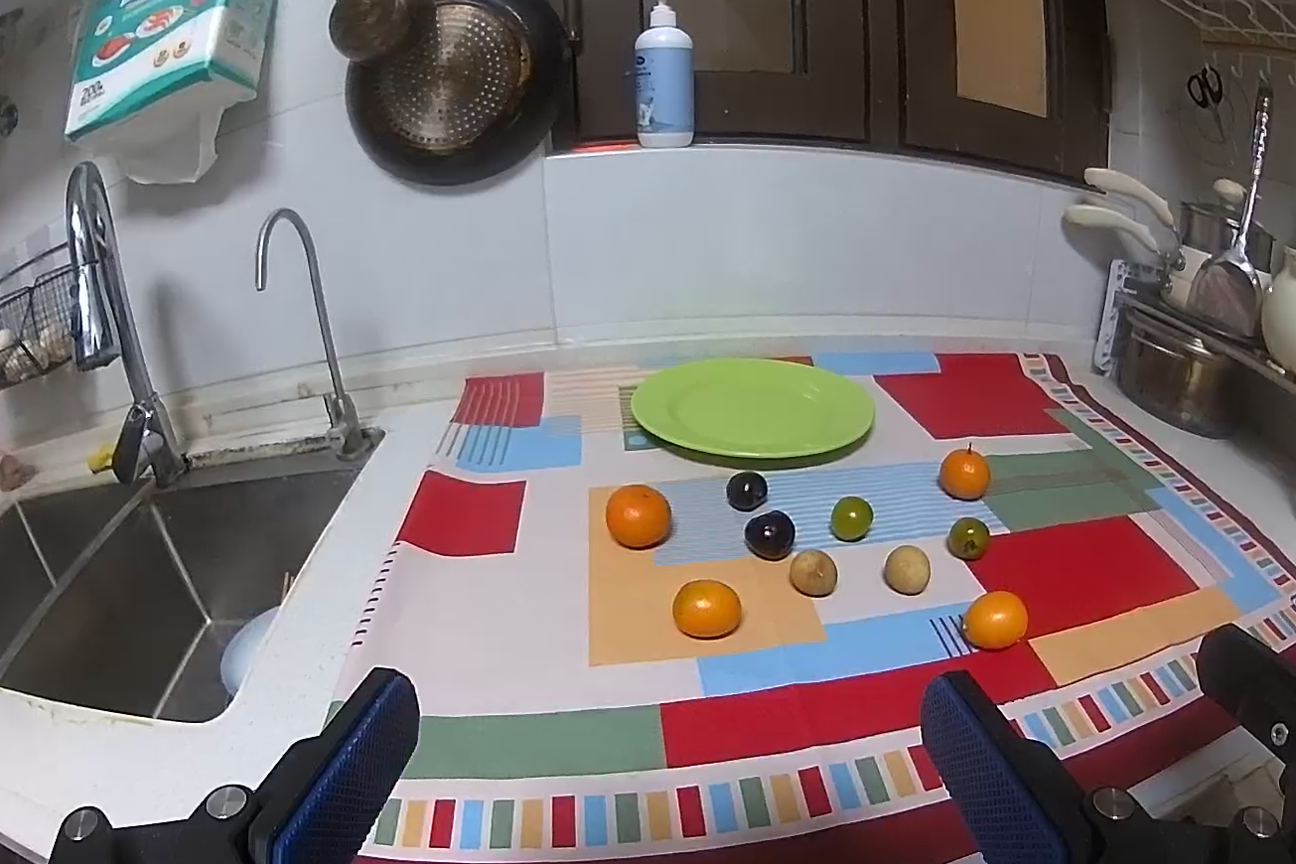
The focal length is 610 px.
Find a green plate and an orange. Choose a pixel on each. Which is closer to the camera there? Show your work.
Green plate: at (712, 406), depth ≈ 56.8 cm
Orange: at (635, 513), depth ≈ 37.6 cm
Comparison: 37.6 < 56.8
Closer: orange
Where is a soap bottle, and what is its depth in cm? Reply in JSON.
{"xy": [662, 61], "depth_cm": 49.0}
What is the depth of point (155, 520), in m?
0.53
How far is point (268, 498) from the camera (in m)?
0.55
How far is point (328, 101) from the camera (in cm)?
45.7
